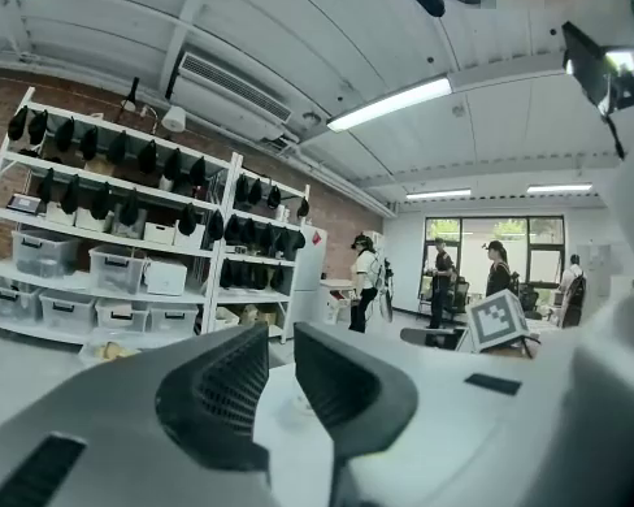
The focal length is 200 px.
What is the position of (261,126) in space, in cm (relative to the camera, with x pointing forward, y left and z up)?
(211.2, 66.6, 162.0)

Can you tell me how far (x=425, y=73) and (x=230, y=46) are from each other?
1.93 meters

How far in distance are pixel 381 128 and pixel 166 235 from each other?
2974mm

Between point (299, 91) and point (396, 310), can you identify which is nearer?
point (299, 91)

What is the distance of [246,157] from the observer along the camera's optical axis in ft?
8.38

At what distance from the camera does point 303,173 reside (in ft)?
11.42

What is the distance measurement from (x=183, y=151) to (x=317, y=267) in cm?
225.6

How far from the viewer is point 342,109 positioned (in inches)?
84.93

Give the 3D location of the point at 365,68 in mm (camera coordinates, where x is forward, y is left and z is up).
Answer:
(1471, -581, 1815)

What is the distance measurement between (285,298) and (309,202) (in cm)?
196.5

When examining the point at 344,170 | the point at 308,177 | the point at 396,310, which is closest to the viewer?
the point at 308,177

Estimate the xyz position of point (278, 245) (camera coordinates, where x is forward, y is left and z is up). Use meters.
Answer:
(2.252, 0.443, 0.094)

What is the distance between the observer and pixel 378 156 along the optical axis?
326.0 centimetres

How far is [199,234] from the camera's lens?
1547mm

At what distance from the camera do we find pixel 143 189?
1130mm

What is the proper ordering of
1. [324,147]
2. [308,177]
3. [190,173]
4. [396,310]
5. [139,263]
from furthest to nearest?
[396,310], [308,177], [324,147], [190,173], [139,263]

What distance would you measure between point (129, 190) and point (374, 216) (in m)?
5.76

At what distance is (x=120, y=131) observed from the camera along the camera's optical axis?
88.3 cm

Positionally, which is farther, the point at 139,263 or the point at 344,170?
the point at 344,170

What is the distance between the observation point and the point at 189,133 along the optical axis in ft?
6.14

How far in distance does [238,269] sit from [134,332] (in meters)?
1.15

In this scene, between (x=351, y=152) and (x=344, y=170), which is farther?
(x=344, y=170)

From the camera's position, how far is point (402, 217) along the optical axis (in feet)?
18.90
